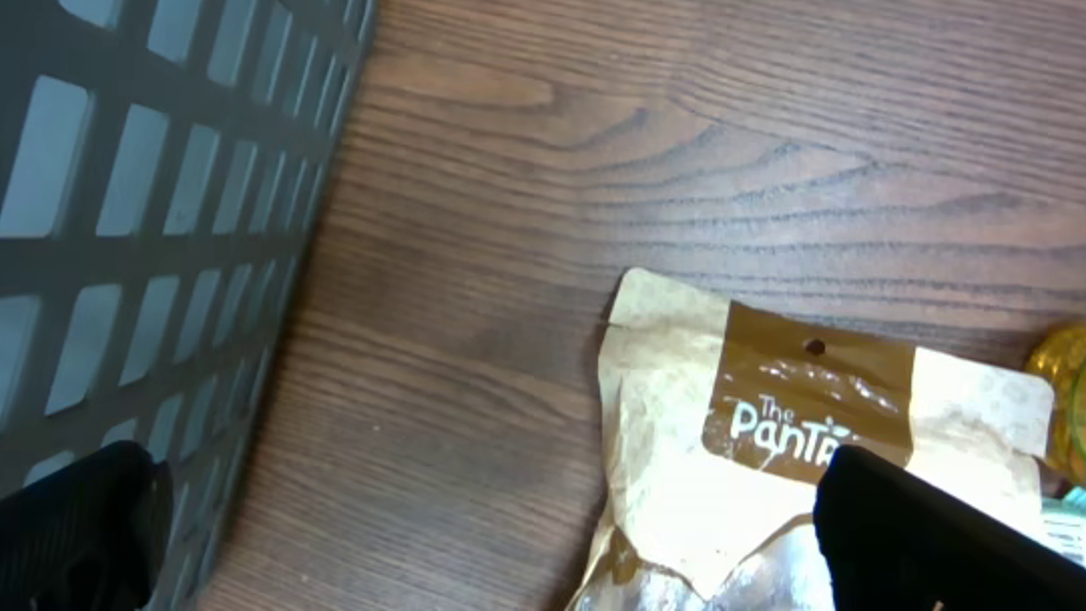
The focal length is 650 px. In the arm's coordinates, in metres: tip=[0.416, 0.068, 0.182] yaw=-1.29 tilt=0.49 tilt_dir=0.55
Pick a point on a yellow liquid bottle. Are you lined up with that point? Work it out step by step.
Yellow liquid bottle: pixel (1068, 360)
Going straight down, the gripper lands at: (530, 338)
Gap right in the image ≈ 0.193 m
Gap up in the image ≈ -0.002 m
Image right, in the arm's axes = (cos(yaw), sin(yaw)) = (cos(-1.29), sin(-1.29)) = (0.277, -0.961)
Image up, in the arm's axes = (-sin(yaw), cos(yaw)) = (0.961, 0.277)
Move = gap right * image right + gap up * image up = 0.193 * (0.277, -0.961) + (-0.002) * (0.961, 0.277) = (0.052, -0.186) m
Target = tip + move = (0.416, 0.068) + (0.052, -0.186) = (0.468, -0.118) m
Length of the move = sqrt(0.052^2 + (-0.186)^2) = 0.193 m
Lined up (within 0.02 m)? 0.193 >= 0.02, so no
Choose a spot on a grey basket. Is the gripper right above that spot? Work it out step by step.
Grey basket: pixel (101, 39)
Going straight down, the gripper lands at: (530, 338)
Gap right in the image ≈ -0.066 m
Gap up in the image ≈ 0.070 m
Image right, in the arm's axes = (cos(yaw), sin(yaw)) = (cos(-1.29), sin(-1.29)) = (0.277, -0.961)
Image up, in the arm's axes = (-sin(yaw), cos(yaw)) = (0.961, 0.277)
Move = gap right * image right + gap up * image up = -0.066 * (0.277, -0.961) + 0.070 * (0.961, 0.277) = (0.049, 0.083) m
Target = tip + move = (0.416, 0.068) + (0.049, 0.083) = (0.465, 0.151) m
Length of the move = sqrt(0.049^2 + 0.083^2) = 0.096 m
Lined up (within 0.02 m)? 0.096 >= 0.02, so no
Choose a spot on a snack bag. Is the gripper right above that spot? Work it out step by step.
Snack bag: pixel (739, 388)
Going straight down, the gripper lands at: (530, 338)
Gap right in the image ≈ 0.078 m
Gap up in the image ≈ -0.014 m
Image right, in the arm's axes = (cos(yaw), sin(yaw)) = (cos(-1.29), sin(-1.29)) = (0.277, -0.961)
Image up, in the arm's axes = (-sin(yaw), cos(yaw)) = (0.961, 0.277)
Move = gap right * image right + gap up * image up = 0.078 * (0.277, -0.961) + (-0.014) * (0.961, 0.277) = (0.008, -0.079) m
Target = tip + move = (0.416, 0.068) + (0.008, -0.079) = (0.424, -0.011) m
Length of the move = sqrt(0.008^2 + (-0.079)^2) = 0.079 m
Lined up (within 0.02 m)? 0.079 >= 0.02, so no
